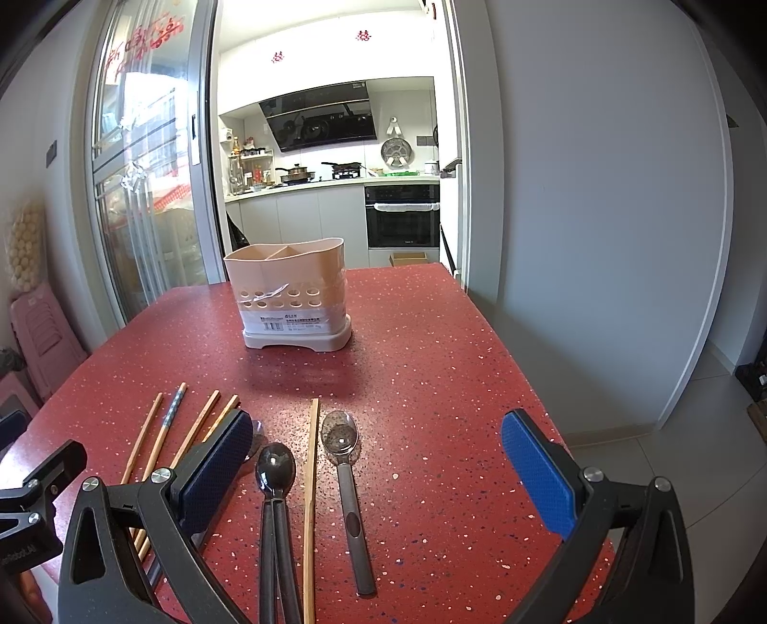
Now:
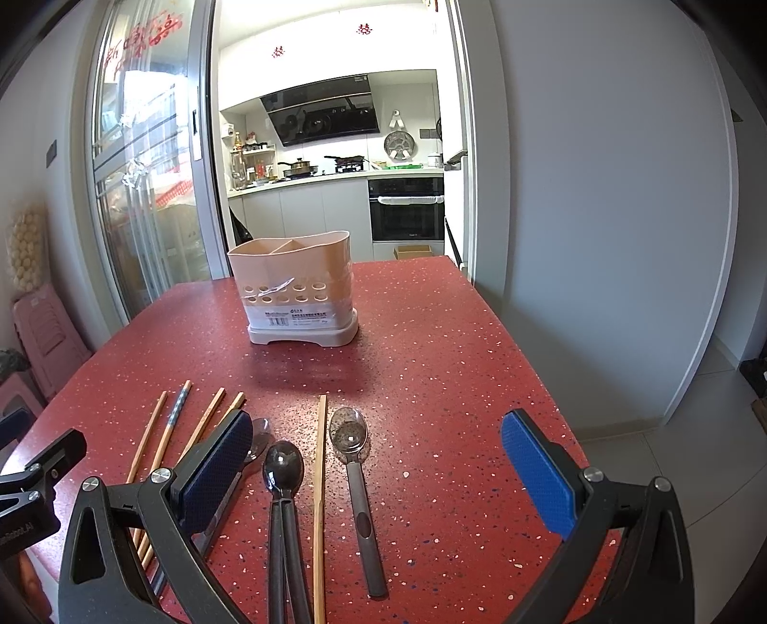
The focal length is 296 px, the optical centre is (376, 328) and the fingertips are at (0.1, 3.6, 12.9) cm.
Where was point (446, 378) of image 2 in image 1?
[437, 383]
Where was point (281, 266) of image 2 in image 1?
[276, 271]
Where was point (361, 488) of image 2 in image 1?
[352, 488]
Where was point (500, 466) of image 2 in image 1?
[489, 469]
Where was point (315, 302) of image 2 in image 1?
[309, 308]
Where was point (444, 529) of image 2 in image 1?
[432, 529]
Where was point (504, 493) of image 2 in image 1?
[492, 495]
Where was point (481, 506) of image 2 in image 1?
[469, 507]
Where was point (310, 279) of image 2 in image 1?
[305, 284]
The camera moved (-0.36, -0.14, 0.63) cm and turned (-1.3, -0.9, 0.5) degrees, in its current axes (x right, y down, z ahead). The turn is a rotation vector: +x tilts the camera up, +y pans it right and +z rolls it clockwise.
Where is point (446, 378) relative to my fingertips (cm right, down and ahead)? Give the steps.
In image 1: (437, 383)
Lens distortion: small
Without the rotation = (437, 383) rotated by (1.3, 0.9, -0.5) degrees = (442, 376)
Disparity in x = 442 - 446 = -4 px, too small to triangulate
Depth by eye ≈ 30.1 cm
Right of the camera ≈ 7.4 cm
Down from the camera ≈ 5.3 cm
Offset = (right, down, depth) - fingertips = (7.4, 5.3, 30.1) - (0.1, 3.6, 12.9) = (7.3, 1.7, 17.2) cm
Would closing now pinch that exact spot? no
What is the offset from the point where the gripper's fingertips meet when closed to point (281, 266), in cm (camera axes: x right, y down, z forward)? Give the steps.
In image 1: (276, 271)
Lens distortion: small
Without the rotation = (276, 271) rotated by (1.3, 0.9, -0.5) degrees = (280, 265)
Disparity in x = 280 - 281 = -1 px, too small to triangulate
Depth by eye ≈ 32.1 cm
Right of the camera ≈ -10.8 cm
Down from the camera ≈ -7.1 cm
Offset = (right, down, depth) - fingertips = (-10.8, -7.1, 32.1) - (0.1, 3.6, 12.9) = (-10.9, -10.7, 19.2) cm
Would closing now pinch that exact spot? no
